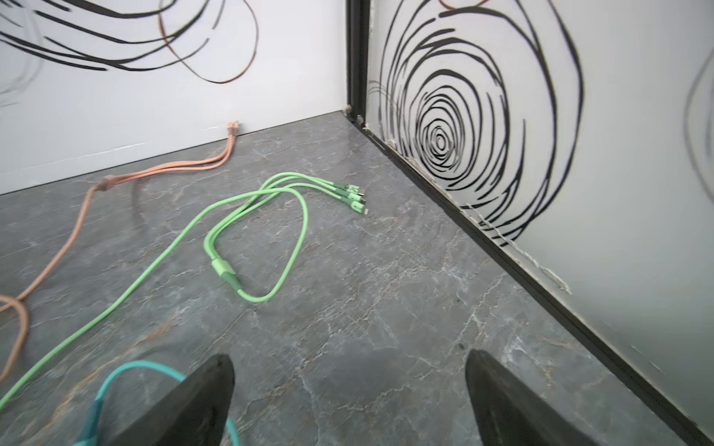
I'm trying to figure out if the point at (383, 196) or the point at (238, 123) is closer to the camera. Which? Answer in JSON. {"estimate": "point at (383, 196)"}
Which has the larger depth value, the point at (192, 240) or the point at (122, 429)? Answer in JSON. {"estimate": "point at (192, 240)"}
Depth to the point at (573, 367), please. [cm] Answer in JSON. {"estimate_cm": 17.5}
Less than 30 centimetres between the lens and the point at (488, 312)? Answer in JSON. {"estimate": true}
